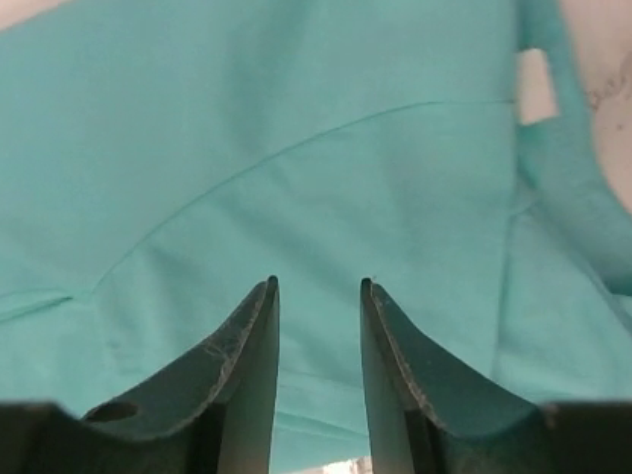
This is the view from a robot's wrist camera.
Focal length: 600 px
So is pixel x=114, y=146 further from the camera than 40 centimetres, would you say? Return a boolean.
False
So is pixel x=295, y=184 further from the camera than 40 centimetres, would you say? Return a boolean.
False
So is pixel x=616, y=76 further from the camera than 50 centimetres, would you say? Return a boolean.
False
So is pixel x=219, y=107 further from the camera than 20 centimetres, would you say? Return a boolean.
True
So is pixel x=438, y=465 further from the camera than 12 centimetres, would you say? Return a boolean.
False
So is pixel x=5, y=351 further from the camera than 20 centimetres, would you say? Return a boolean.
True
